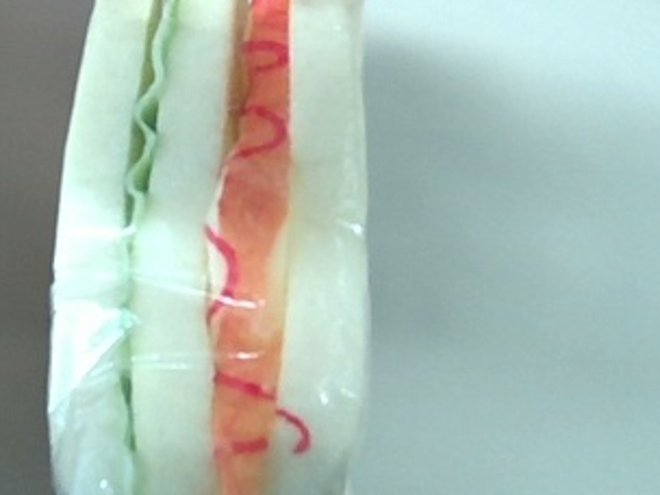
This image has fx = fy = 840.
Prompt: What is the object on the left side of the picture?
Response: A sandwich in clear plastic wrap

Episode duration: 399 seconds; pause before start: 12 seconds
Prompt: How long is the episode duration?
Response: The episode duration is 399 seconds.

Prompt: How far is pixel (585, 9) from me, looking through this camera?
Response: Estimated at 285 mm.

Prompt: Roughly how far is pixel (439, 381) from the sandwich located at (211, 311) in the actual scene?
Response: approx 230 mm

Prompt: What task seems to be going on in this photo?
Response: The camera seems to be held close to a wrapped item of food, perhaps to pick it up or inspect it.

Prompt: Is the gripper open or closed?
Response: Can't tell, no gripper is visible

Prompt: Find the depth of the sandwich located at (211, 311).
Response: 121 mm from the camera.

